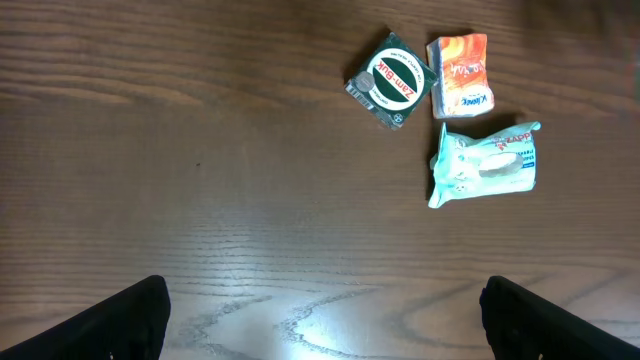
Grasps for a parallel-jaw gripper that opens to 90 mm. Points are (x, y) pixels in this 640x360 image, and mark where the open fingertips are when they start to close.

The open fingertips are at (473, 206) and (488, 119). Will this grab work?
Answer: Yes

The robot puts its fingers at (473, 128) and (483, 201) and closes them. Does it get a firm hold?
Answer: Yes

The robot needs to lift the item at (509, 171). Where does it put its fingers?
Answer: [[476, 124], [478, 204]]

